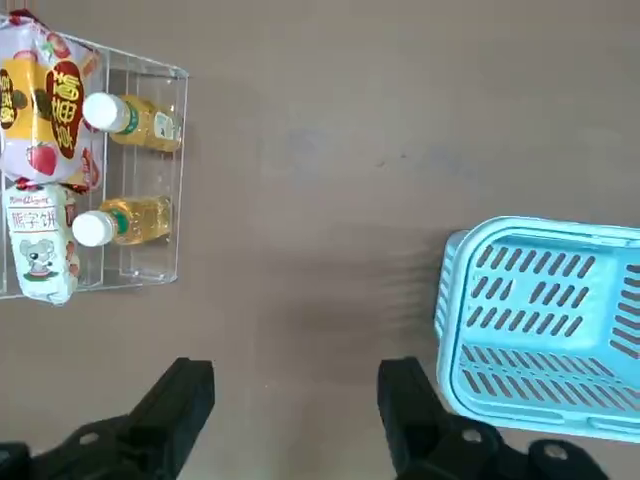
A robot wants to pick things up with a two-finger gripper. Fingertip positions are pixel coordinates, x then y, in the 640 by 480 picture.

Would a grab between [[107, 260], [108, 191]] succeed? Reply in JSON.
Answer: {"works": true}

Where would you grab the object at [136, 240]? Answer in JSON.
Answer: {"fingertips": [[102, 193], [109, 258]]}

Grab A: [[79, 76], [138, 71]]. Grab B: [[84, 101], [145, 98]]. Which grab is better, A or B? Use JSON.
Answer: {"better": "B", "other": "misses"}

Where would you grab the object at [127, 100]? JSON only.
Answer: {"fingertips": [[109, 146], [131, 87]]}

